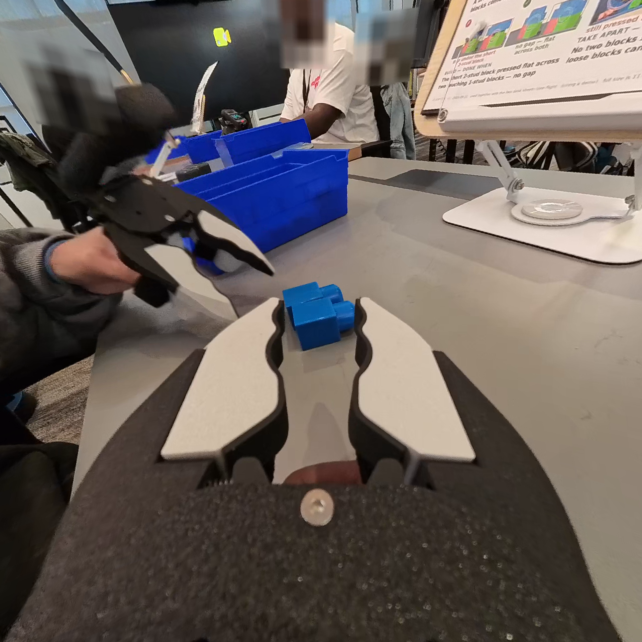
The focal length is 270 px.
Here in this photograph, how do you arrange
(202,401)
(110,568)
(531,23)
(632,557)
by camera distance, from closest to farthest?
1. (110,568)
2. (202,401)
3. (632,557)
4. (531,23)

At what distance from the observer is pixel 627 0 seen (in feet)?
0.671

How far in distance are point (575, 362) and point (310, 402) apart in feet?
0.639

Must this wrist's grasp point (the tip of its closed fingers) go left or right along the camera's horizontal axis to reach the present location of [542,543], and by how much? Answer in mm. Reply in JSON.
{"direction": "right", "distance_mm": 40}

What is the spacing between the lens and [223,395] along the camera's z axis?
0.076 m

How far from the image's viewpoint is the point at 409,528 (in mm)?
47

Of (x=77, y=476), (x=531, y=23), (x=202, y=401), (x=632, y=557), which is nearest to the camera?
(x=202, y=401)

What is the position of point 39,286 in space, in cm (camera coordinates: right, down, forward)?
(-27.3, -3.4, 26.2)

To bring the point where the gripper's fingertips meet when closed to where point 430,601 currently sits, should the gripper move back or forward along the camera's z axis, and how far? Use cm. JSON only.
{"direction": "back", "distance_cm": 10.4}

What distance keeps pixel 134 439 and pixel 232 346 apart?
38 millimetres

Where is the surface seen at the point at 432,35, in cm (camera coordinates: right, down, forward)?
(38.2, -97.6, 92.0)

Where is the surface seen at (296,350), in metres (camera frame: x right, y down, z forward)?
(-0.023, 0.028, 0.255)

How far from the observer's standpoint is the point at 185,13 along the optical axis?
2743 millimetres

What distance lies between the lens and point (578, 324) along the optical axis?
0.717 ft

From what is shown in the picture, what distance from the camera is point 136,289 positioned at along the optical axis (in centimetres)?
25.5

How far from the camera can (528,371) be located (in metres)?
0.195

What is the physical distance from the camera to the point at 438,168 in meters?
0.619

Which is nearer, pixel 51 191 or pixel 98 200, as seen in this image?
pixel 98 200

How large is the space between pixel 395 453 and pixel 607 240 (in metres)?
0.384

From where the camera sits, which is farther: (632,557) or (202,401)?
(632,557)

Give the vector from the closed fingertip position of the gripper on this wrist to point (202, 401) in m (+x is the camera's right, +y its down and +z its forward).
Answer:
(-0.032, 0.032, -0.070)

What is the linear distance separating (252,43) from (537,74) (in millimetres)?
4230

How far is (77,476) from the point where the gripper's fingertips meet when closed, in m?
0.220

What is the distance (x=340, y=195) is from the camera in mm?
470

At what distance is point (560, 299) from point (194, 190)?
0.570 meters

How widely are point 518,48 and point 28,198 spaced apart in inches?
211.44

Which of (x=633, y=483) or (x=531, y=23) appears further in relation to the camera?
(x=531, y=23)
